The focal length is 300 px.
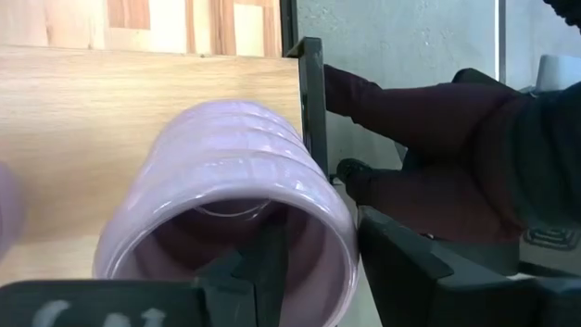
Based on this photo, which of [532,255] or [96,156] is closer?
[96,156]

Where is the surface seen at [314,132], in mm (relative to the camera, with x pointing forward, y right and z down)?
(201, 16, -21)

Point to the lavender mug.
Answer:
(230, 202)

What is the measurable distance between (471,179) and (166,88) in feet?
2.602

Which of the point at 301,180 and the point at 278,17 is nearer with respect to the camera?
the point at 301,180

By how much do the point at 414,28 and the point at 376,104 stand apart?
77.9 cm

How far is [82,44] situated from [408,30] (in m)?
1.438

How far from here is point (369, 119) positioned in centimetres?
92.3

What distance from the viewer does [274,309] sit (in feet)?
0.256

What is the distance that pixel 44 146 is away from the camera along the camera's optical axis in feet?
0.563

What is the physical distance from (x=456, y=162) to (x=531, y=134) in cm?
17.9

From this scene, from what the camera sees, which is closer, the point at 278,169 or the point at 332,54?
the point at 278,169

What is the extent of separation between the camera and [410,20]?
1.414m

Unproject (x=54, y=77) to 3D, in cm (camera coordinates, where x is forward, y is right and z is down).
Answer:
(17.3, -13.6, -5.0)

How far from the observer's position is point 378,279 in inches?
3.39

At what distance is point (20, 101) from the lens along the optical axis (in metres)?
0.168

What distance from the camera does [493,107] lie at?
75.7 cm

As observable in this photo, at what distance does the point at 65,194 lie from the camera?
0.174m
